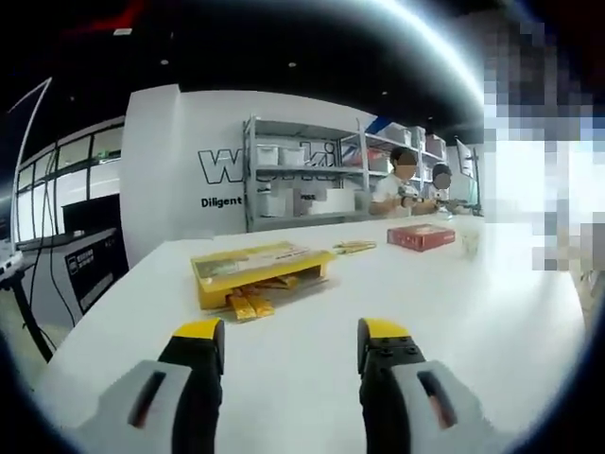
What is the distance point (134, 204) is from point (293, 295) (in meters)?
2.591

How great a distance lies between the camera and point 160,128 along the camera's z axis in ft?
6.128

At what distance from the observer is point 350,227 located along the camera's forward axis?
3.347ft

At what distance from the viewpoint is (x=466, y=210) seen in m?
1.600

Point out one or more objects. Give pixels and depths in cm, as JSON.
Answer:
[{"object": "red box", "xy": [422, 237], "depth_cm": 51.4}, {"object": "yellow coffee box", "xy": [258, 270], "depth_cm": 29.8}, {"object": "pale cup", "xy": [468, 243], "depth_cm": 41.1}, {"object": "white table", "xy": [455, 313], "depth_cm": 20.7}]

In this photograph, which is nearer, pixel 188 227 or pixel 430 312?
pixel 430 312

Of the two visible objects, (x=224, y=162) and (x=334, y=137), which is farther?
(x=334, y=137)

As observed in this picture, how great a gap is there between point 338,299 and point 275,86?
3113mm

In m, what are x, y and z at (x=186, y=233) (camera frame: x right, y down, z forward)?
(-1.395, 0.041, 2.224)

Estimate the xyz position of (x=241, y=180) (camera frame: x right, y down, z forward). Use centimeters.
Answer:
(-73.4, -64.2, 246.0)

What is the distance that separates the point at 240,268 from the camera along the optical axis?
1.044 feet

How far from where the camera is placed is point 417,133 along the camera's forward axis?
301.9 cm

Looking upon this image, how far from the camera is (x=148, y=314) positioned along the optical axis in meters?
0.232

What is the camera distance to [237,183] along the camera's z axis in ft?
8.029

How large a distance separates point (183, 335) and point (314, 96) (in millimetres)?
3462

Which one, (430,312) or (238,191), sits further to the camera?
(238,191)

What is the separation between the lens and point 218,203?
2.374 meters

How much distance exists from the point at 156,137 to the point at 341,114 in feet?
9.520
